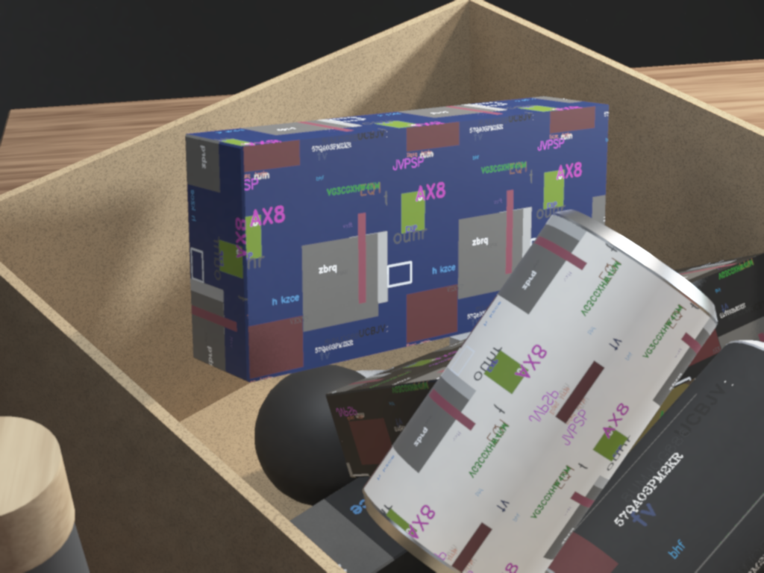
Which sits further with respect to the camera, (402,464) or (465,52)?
(465,52)

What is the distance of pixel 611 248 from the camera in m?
0.457

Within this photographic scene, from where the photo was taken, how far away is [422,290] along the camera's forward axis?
0.560 m

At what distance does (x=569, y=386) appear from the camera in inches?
17.92

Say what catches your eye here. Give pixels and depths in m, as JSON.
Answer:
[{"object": "can", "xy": [539, 403], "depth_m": 0.456}]

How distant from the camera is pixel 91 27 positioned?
3005 mm

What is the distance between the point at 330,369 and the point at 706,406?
7.94 inches

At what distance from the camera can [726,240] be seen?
26.47 inches

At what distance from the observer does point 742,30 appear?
2.878 metres

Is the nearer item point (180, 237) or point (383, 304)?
point (383, 304)

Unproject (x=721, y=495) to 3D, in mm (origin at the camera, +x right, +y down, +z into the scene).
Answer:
(119, 73, 507)

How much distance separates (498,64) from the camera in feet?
2.456

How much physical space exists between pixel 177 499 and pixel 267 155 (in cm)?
12.7

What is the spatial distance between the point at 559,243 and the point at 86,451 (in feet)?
0.727

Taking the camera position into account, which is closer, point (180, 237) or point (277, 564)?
point (277, 564)

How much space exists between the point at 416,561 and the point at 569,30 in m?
2.396

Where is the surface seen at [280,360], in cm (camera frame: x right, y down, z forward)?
(-3.7, 2.7, 52.3)

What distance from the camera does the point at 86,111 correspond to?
101.0 cm
